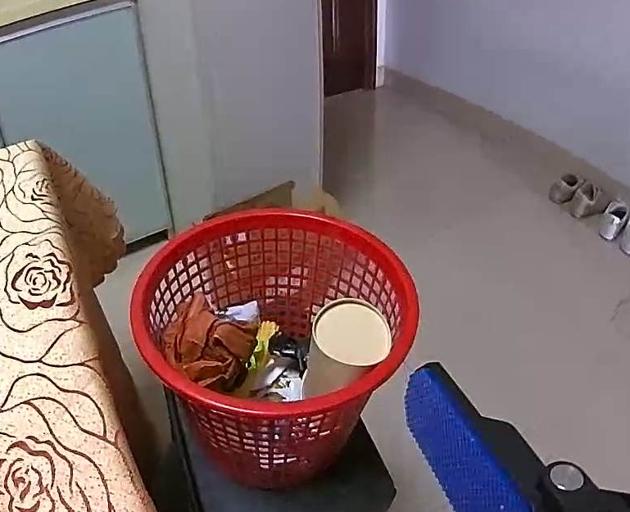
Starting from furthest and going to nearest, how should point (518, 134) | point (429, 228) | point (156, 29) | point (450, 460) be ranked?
point (518, 134) > point (429, 228) > point (156, 29) > point (450, 460)

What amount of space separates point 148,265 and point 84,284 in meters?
0.059

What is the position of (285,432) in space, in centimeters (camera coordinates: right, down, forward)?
(-1.6, 11.6, 31.9)

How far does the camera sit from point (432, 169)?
5.958 ft

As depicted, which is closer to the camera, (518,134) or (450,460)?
(450,460)

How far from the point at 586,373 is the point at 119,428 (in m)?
1.189

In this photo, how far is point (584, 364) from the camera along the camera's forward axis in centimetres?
113.4

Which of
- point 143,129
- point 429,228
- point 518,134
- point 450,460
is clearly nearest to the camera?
point 450,460

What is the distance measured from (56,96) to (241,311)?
880 millimetres

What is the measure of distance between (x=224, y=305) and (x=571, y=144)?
177.5 cm

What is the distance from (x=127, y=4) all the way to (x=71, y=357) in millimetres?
980

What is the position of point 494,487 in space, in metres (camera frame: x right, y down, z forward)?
(0.034, 0.041, 0.080)

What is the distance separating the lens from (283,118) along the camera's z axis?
1.119 meters

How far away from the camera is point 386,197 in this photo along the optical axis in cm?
166.4

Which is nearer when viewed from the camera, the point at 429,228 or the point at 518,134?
the point at 429,228

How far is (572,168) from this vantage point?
5.816 feet

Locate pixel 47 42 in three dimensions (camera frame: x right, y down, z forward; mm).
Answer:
(-567, -473, 917)

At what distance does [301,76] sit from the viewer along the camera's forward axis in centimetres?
108.4

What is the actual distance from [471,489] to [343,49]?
2.374 m

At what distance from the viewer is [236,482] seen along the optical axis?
42.6 centimetres

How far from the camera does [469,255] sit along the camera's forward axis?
4.748 feet

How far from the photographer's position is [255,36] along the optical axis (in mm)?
955
